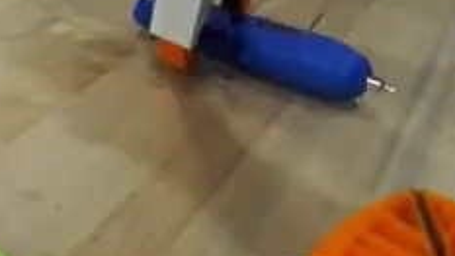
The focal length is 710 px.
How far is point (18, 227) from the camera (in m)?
0.410
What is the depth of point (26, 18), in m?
0.615
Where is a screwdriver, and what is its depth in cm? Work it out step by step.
Location: (299, 59)
Edge pixels: (289, 86), (307, 33)
Apparent size = √((307 - 289)² + (86 - 33)²) = 56 px
Physical size ≈ 4.4 cm
Distance from the camera = focal length × physical size / apparent size = 710 × 4.4 / 56 = 55.8 cm
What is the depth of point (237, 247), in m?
0.422
